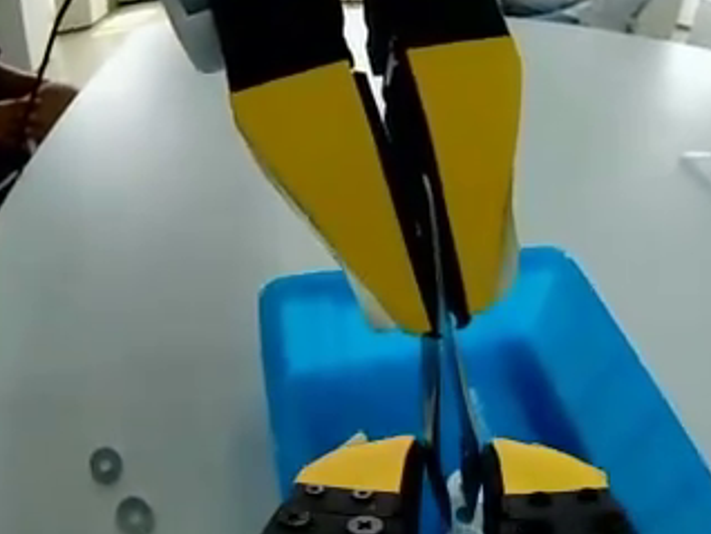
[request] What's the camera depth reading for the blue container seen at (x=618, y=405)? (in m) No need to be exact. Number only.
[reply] 0.15
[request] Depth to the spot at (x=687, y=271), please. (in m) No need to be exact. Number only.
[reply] 0.24
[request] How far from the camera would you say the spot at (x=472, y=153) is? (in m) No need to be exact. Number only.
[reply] 0.07
